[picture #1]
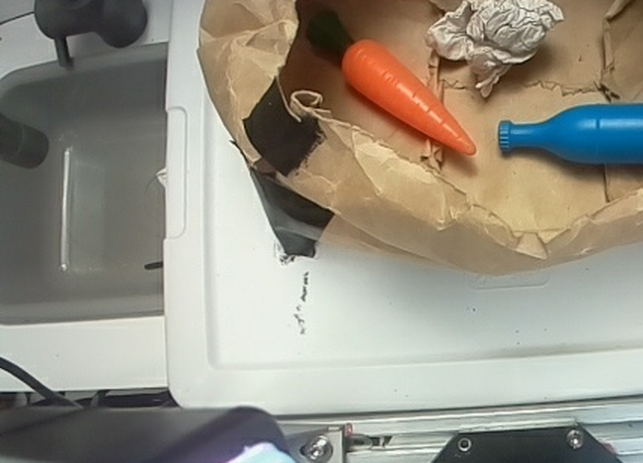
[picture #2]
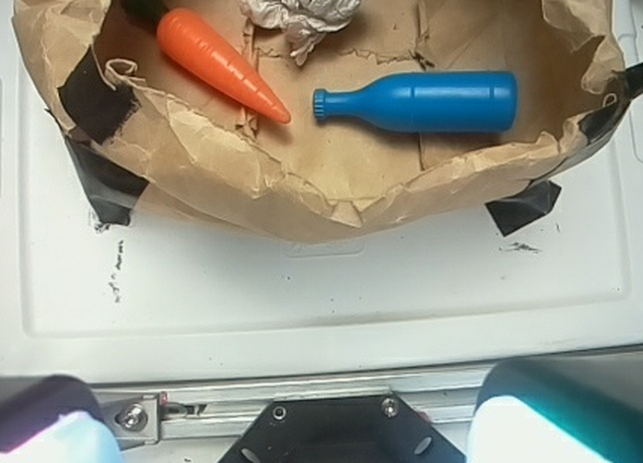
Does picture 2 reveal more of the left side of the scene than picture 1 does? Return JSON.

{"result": "no"}

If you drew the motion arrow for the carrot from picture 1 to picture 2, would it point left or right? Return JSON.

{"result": "left"}

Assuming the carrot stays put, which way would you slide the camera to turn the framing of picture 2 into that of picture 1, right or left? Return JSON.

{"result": "left"}

